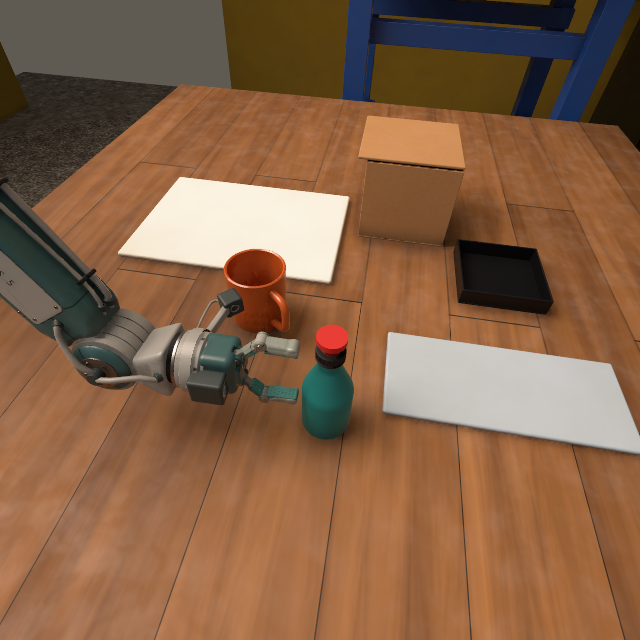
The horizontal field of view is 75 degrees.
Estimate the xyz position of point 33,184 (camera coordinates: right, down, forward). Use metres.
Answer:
(-1.639, -0.775, 2.375)

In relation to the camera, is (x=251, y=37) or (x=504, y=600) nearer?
(x=504, y=600)

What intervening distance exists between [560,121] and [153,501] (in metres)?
1.426

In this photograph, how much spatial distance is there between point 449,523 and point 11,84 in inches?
155.19

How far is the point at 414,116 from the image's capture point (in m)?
1.222

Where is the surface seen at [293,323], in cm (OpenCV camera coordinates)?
(-4.1, 0.5, 63.6)

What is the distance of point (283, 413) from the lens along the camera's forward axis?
1.734 ft

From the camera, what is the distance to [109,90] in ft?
11.251

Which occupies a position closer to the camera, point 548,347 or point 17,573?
point 17,573

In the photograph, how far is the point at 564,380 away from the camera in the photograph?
0.569 metres

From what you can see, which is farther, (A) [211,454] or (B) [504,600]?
(A) [211,454]

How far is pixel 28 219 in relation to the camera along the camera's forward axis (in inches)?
14.93

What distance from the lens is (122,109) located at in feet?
10.383

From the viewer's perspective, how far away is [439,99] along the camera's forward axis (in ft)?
8.352

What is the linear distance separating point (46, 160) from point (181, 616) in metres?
2.977

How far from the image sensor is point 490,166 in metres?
1.018

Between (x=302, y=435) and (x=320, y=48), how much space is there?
2.616 meters

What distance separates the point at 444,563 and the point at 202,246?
60.1 centimetres

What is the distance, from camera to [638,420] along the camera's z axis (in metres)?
0.539

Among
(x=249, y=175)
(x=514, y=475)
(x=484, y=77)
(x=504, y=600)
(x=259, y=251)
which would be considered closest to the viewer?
(x=504, y=600)

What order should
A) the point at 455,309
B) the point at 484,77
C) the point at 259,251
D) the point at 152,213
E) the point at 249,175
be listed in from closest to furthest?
1. the point at 259,251
2. the point at 455,309
3. the point at 152,213
4. the point at 249,175
5. the point at 484,77

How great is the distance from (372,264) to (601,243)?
0.463 meters

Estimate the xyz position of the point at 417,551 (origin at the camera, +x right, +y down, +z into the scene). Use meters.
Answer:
(0.100, 0.237, 0.424)
